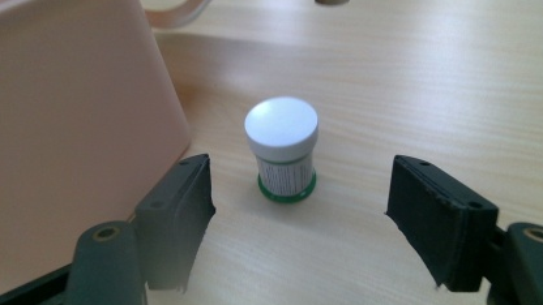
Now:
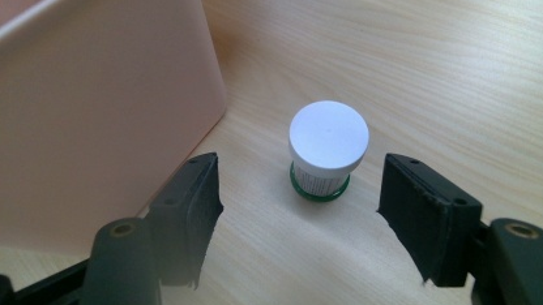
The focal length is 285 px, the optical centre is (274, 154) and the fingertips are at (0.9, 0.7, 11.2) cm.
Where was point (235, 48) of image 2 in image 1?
[195, 95]
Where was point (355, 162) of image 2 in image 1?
[311, 135]
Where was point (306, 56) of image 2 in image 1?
[260, 91]
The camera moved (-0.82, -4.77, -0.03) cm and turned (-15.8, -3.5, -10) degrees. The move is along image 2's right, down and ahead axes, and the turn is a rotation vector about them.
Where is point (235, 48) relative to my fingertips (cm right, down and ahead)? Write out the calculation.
Match in image 1: (195, 95)
Lens distortion: small
Without the rotation = (195, 95) rotated by (15.8, 3.5, 10) degrees = (226, -6)
Disparity in y = -6 - 48 = -54 px
Pixels from centre = -6 - 154 = -160 px
Depth = (focal length * move down - pixels from centre * move ahead) / disparity = (285 * (-4.77) - (-160) * (-0.03)) / (-54) = (-1359.45 - 4.8) / (-54) = -1364.25 / (-54) = 25.3 cm
Right of the camera = (x - centre x) * depth / focal length = (235 - 274) * 25.3 / 285 = -3.5 cm
Down from the camera = (y - centre y) * depth / focal length = (48 - 154) * 25.3 / 285 = -9.4 cm
Offset = (right, down, depth) - fingertips = (-3.5, -9.4, 25.3) - (0.9, 0.7, 11.2) = (-4.4, -10.1, 14.1) cm
Is that point where the fingertips would close? no
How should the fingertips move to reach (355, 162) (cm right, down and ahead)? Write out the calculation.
Match in image 1: (311, 135)
Lens distortion: small
Without the rotation = (311, 135) rotated by (15.8, 3.5, 10) degrees = (342, 61)
Disparity in y = 61 - 162 = -101 px
Pixels from centre = 61 - 154 = -93 px
Depth = (focal length * move down - pixels from centre * move ahead) / disparity = (285 * (-4.77) - (-93) * (-0.03)) / (-101) = (-1359.45 - 2.79) / (-101) = -1362.24 / (-101) = 13.5 cm
Right of the camera = (x - centre x) * depth / focal length = (355 - 274) * 13.5 / 285 = 3.8 cm
Down from the camera = (y - centre y) * depth / focal length = (162 - 154) * 13.5 / 285 = 0.4 cm
Offset = (right, down, depth) - fingertips = (3.8, 0.4, 13.5) - (0.9, 0.7, 11.2) = (2.9, -0.3, 2.3) cm
Is that point where the fingertips would close? no
